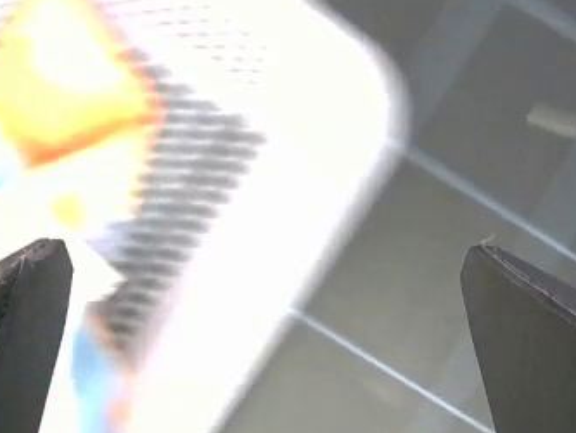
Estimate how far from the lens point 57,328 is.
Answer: 14.6 cm.
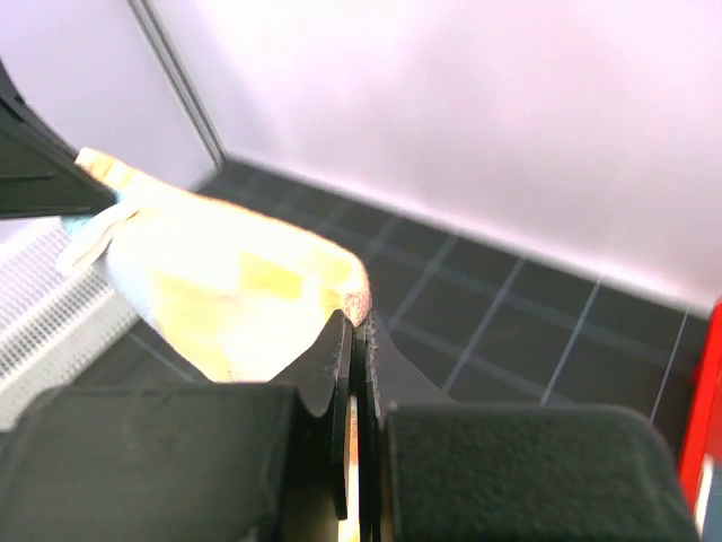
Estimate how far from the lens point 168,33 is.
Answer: 79.7 cm.
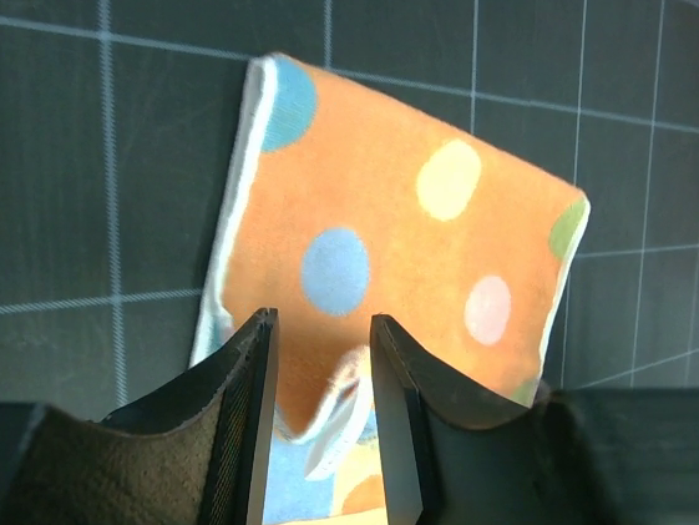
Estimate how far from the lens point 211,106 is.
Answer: 22.0 cm.
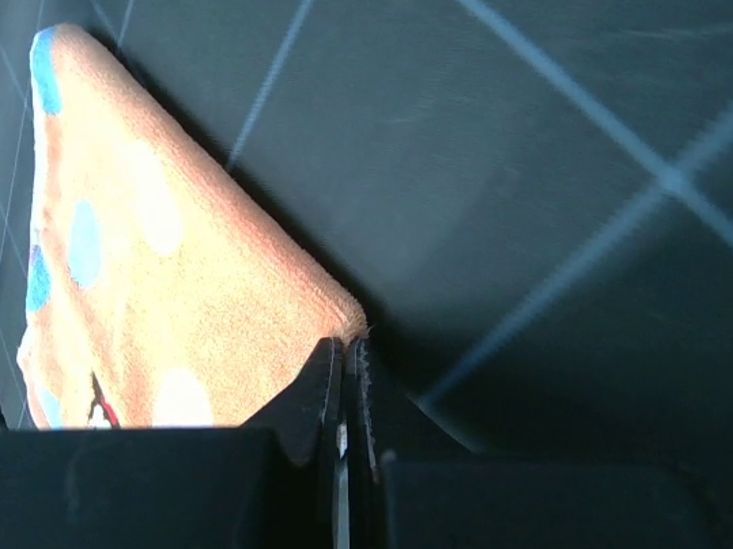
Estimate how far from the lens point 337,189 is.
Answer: 15.2 cm.
